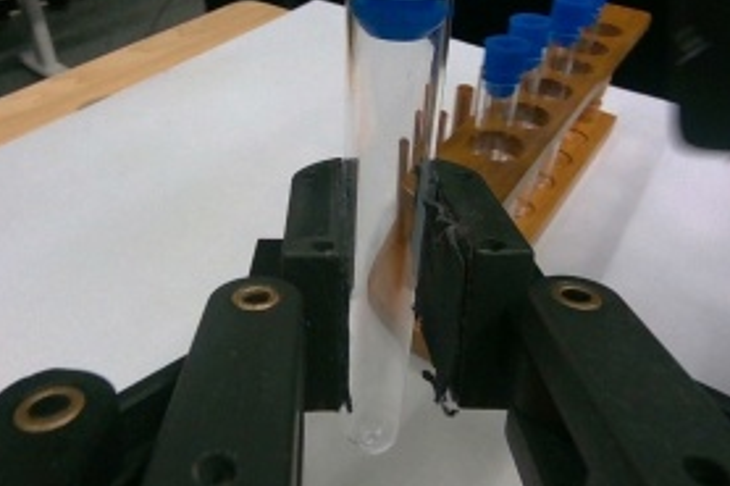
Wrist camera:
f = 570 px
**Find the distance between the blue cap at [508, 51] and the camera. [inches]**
The camera is 8.1 inches from the blue cap at [508, 51].

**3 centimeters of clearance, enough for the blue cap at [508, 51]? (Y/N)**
Y.

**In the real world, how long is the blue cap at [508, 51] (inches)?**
0.9 inches.

